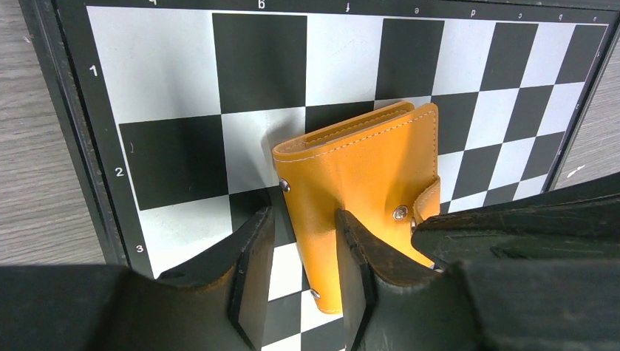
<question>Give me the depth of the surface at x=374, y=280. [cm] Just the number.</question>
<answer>7.1</answer>
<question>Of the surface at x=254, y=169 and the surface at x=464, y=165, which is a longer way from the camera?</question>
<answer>surface at x=464, y=165</answer>
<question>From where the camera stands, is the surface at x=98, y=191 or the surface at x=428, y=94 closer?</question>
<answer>surface at x=98, y=191</answer>
